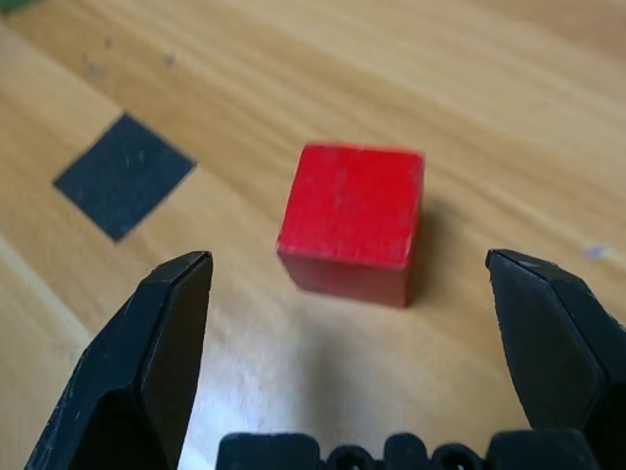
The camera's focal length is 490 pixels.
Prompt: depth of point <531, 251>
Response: ~17 centimeters.

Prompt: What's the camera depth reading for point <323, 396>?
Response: ~16 centimeters.

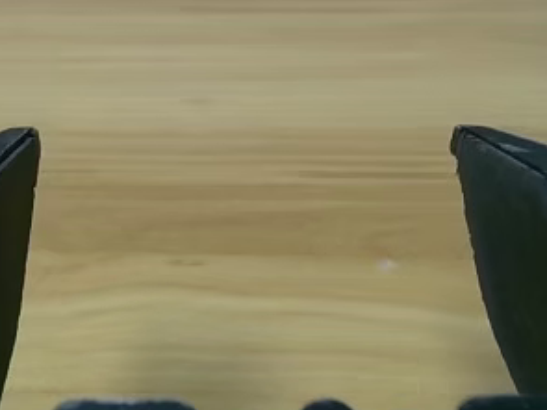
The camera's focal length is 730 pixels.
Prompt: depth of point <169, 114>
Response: ~27 centimeters.

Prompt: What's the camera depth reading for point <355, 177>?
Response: ~25 centimeters.

